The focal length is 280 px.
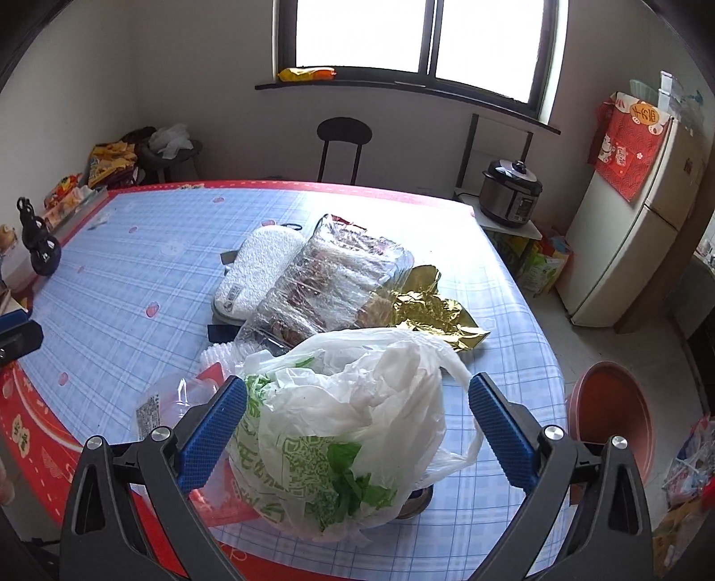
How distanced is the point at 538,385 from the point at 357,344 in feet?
0.73

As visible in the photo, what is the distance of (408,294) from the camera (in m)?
0.34

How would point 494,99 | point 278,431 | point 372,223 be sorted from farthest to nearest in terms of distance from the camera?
point 494,99
point 372,223
point 278,431

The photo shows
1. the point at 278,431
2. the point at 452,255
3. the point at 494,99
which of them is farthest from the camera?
the point at 494,99

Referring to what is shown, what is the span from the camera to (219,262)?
39.4 cm

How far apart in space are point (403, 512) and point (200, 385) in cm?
19.4

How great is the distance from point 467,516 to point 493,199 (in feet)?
3.90

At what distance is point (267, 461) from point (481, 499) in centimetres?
20.1

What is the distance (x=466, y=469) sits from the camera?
8.30 inches

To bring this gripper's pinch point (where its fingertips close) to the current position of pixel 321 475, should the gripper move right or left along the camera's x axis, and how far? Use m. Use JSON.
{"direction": "left", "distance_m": 0.021}

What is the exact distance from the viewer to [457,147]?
46.29 inches

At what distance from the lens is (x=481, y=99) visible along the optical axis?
1052 millimetres

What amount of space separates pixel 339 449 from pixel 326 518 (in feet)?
0.22

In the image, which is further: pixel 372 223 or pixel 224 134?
pixel 224 134

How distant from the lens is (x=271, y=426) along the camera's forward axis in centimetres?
12.5

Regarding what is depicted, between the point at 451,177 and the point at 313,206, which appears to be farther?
the point at 451,177

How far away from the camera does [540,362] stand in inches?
10.12

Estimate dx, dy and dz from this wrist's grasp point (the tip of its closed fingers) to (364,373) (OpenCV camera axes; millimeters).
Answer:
(3, 1, 3)

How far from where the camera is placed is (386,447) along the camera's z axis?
134mm

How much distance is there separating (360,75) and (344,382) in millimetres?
1418

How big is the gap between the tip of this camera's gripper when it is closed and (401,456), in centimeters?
6.1

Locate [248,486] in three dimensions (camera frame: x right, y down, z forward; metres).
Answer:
(-0.069, 0.121, 0.136)

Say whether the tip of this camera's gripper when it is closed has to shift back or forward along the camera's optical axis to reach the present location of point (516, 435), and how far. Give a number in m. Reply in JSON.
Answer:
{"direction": "back", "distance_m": 0.061}

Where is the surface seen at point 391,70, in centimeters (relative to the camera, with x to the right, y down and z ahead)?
(17.1, -109.9, 98.7)

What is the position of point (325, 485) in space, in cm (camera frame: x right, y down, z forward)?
(-1.8, 11.1, 13.4)

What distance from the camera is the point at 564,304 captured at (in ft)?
4.52

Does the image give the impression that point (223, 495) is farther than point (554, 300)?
No
